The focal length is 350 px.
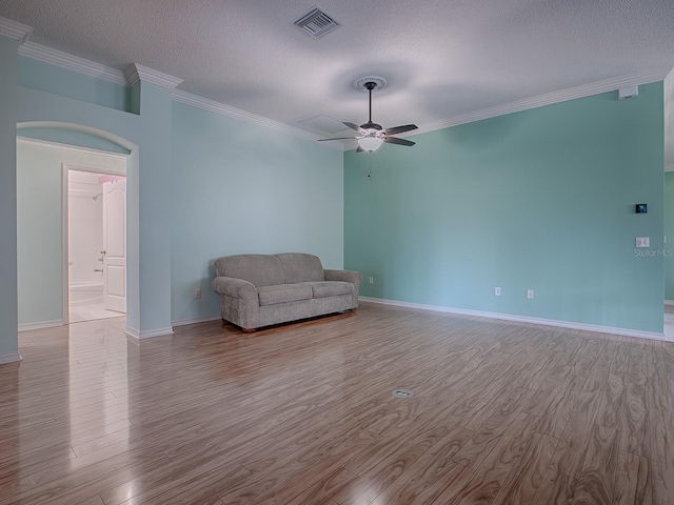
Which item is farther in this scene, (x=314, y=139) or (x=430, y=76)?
(x=314, y=139)

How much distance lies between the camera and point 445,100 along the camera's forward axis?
4.72 m

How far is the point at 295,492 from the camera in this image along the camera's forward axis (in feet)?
4.92

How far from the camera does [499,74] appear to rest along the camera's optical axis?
3.98 meters

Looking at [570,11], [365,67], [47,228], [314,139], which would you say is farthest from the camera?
[314,139]

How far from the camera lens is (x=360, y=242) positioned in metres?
6.72

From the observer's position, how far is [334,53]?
3.52 metres

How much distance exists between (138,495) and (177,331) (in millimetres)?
3054

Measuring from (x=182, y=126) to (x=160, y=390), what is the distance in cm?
347

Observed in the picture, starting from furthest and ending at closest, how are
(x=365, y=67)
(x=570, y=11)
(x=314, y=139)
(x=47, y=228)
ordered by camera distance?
1. (x=314, y=139)
2. (x=47, y=228)
3. (x=365, y=67)
4. (x=570, y=11)

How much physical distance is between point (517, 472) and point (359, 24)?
3420mm

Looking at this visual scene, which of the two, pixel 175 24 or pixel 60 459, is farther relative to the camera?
pixel 175 24

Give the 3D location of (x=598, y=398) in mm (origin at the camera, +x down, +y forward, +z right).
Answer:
(1026, 2453, 1841)

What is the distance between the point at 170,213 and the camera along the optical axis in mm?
4250

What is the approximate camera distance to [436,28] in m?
3.10

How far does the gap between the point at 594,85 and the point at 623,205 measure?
59.2 inches

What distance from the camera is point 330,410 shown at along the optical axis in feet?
7.43

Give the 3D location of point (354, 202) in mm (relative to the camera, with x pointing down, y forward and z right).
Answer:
(-978, 6816, 340)

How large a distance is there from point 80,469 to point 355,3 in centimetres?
352

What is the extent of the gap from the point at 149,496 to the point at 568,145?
5416 mm

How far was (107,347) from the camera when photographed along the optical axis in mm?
3664

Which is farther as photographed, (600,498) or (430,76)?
(430,76)

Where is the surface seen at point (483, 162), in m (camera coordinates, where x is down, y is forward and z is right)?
(-1.34, 5.20, 2.19)
